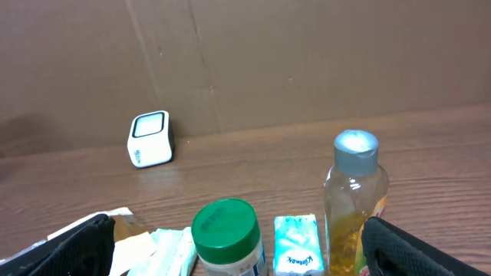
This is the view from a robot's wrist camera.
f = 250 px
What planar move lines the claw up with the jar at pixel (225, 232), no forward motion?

17 millimetres to the left; 104 millimetres down

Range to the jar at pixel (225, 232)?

228 millimetres

